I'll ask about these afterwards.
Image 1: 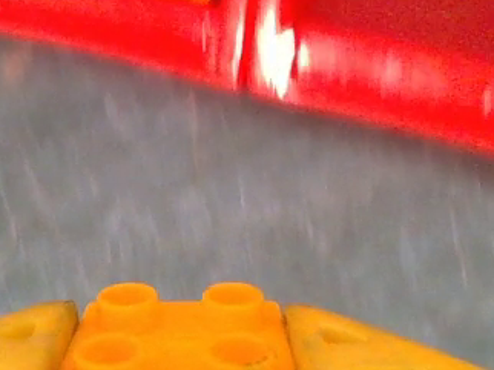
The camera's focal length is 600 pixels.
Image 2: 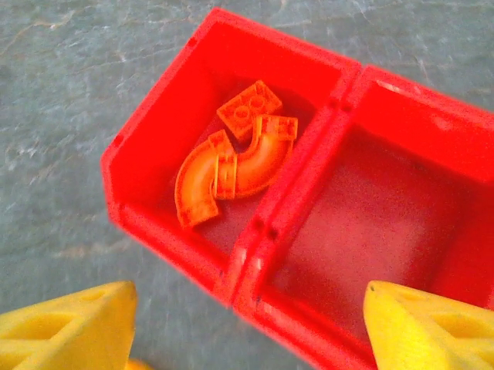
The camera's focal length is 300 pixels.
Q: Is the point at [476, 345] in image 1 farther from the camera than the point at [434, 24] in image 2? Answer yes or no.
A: No.
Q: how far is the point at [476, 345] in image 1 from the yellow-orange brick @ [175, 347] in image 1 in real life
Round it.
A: About 0.17 metres.
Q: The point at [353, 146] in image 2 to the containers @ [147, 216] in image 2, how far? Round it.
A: About 0.18 metres.
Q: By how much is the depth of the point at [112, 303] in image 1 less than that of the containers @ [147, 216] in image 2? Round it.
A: 0.14 metres.
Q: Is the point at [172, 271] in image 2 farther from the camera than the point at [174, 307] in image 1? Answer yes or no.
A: Yes.
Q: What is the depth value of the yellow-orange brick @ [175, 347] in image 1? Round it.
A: About 0.08 metres.
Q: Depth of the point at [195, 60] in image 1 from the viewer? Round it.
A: About 0.21 metres.
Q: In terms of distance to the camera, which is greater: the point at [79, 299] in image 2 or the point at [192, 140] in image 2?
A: The point at [192, 140] in image 2.
